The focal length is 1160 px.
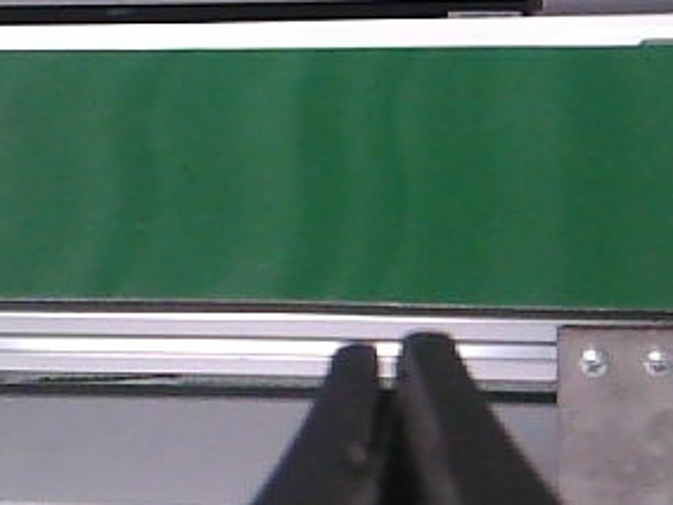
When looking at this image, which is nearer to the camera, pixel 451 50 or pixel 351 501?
pixel 351 501

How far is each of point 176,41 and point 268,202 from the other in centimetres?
27.9

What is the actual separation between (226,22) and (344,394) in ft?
1.747

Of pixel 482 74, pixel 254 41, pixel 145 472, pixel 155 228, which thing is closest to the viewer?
pixel 155 228

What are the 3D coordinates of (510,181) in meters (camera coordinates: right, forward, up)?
(0.051, 0.337, 0.021)

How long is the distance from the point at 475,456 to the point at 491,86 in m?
0.304

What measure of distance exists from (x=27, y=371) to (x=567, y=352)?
0.476 feet

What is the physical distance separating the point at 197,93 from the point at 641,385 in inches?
7.36

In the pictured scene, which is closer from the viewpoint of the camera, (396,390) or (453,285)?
(396,390)

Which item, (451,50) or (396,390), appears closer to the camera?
(396,390)

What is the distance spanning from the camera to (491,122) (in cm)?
36.6

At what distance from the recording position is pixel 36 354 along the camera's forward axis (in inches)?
12.65

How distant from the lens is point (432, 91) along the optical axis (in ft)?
1.269

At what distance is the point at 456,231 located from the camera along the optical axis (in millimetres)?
320

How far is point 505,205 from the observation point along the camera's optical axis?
1.077 feet

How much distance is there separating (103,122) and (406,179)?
0.363ft

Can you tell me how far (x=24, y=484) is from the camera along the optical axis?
14.33 inches

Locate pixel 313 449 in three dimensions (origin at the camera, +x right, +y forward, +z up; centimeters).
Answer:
(-0.2, 9.4, -1.5)

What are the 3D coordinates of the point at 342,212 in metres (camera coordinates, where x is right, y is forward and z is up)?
(0.002, 0.333, 0.012)

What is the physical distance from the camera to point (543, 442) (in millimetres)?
320

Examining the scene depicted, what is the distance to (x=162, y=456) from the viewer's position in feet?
1.210

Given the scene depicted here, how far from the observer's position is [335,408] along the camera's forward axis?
0.100m

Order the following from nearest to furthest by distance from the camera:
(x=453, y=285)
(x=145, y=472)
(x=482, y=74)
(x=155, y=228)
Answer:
1. (x=453, y=285)
2. (x=155, y=228)
3. (x=145, y=472)
4. (x=482, y=74)
